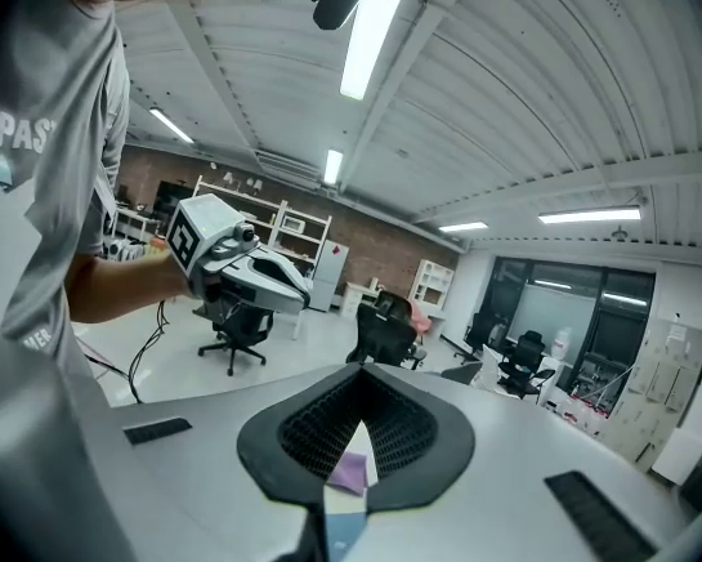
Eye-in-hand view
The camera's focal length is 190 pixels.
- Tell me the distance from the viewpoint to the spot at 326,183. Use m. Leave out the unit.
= 3.779
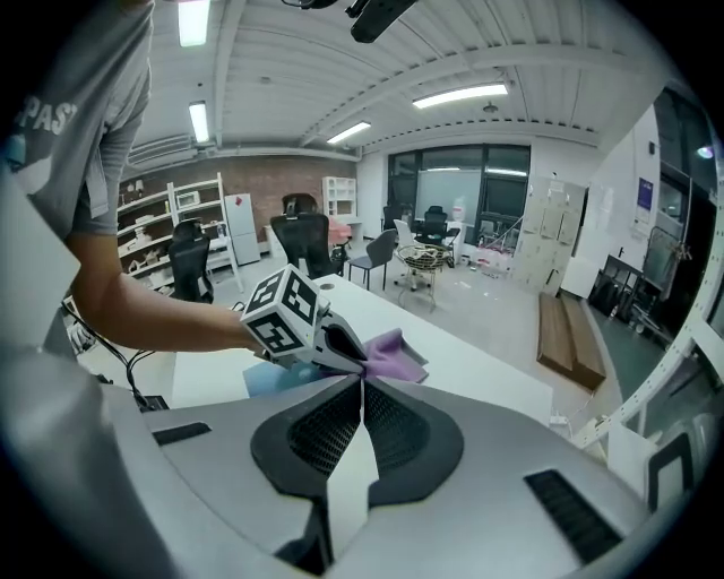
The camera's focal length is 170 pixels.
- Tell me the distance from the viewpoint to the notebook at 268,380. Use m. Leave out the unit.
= 0.273
